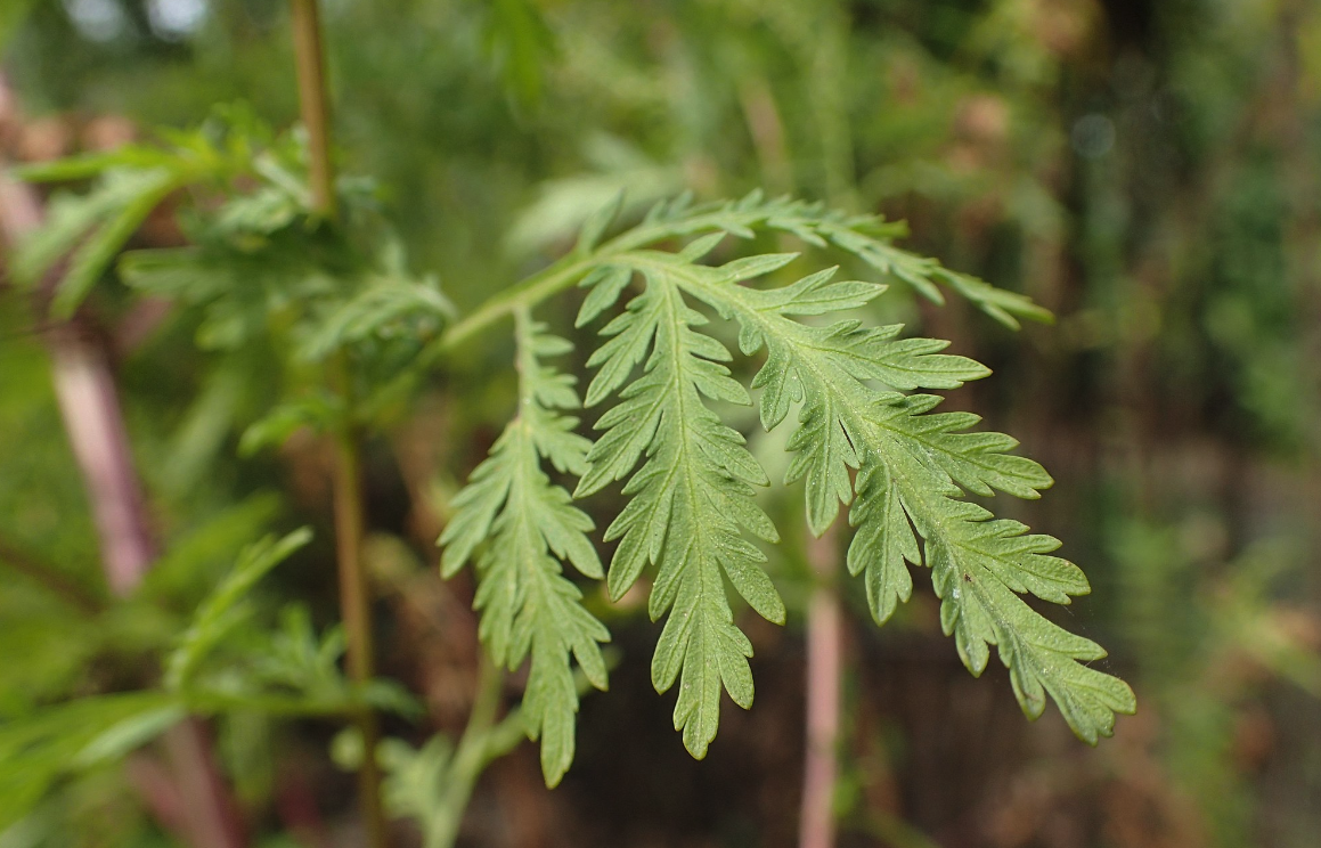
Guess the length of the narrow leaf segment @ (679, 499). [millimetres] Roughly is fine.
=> approx. 37 millimetres
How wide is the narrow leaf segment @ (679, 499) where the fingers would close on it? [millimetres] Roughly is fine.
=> approx. 14 millimetres
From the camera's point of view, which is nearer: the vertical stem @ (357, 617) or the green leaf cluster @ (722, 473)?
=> the green leaf cluster
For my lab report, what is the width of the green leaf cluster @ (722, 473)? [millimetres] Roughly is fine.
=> approx. 52 millimetres
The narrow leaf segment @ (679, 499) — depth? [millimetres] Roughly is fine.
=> approx. 87 millimetres
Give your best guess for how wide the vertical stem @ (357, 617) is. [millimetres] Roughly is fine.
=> approx. 3 millimetres
